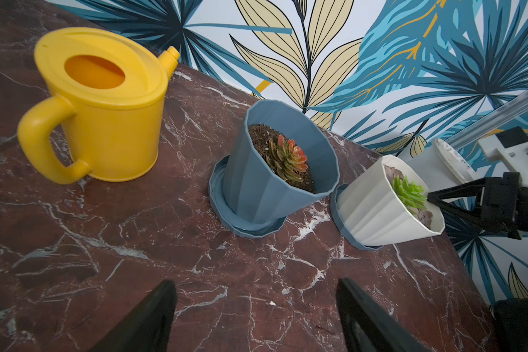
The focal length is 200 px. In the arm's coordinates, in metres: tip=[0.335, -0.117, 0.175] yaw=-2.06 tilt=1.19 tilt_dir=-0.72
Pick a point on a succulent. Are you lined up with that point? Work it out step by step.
Succulent: at (284, 158)
Going straight down, the gripper lands at: (180, 315)
Error right in the picture ≈ 0.070 m
Error up in the picture ≈ 0.151 m
Picture right, in the arm's axes = (cos(yaw), sin(yaw)) = (cos(-2.06), sin(-2.06)) = (-0.470, -0.883)
Picture up, in the arm's axes = (-sin(yaw), cos(yaw)) = (0.883, -0.470)
Move = error right × picture right + error up × picture up = 0.070 × (-0.470, -0.883) + 0.151 × (0.883, -0.470) = (0.100, -0.133) m
Target = tip + move = (0.335, -0.117) + (0.100, -0.133) = (0.435, -0.250) m
Distance to move = √(0.100² + (-0.133)²) = 0.166 m
Lined up (within 0.02 m)? 0.166 ≥ 0.02, so no
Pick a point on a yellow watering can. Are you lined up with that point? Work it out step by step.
Yellow watering can: at (106, 79)
Going straight down, the gripper lands at: (180, 315)
Error right in the picture ≈ -0.129 m
Error up in the picture ≈ 0.166 m
Picture right, in the arm's axes = (cos(yaw), sin(yaw)) = (cos(-2.06), sin(-2.06)) = (-0.470, -0.883)
Picture up, in the arm's axes = (-sin(yaw), cos(yaw)) = (0.883, -0.470)
Move = error right × picture right + error up × picture up = -0.129 × (-0.470, -0.883) + 0.166 × (0.883, -0.470) = (0.207, 0.036) m
Target = tip + move = (0.335, -0.117) + (0.207, 0.036) = (0.542, -0.081) m
Distance to move = √(0.207² + 0.036²) = 0.210 m
Lined up (within 0.02 m)? 0.210 ≥ 0.02, so no
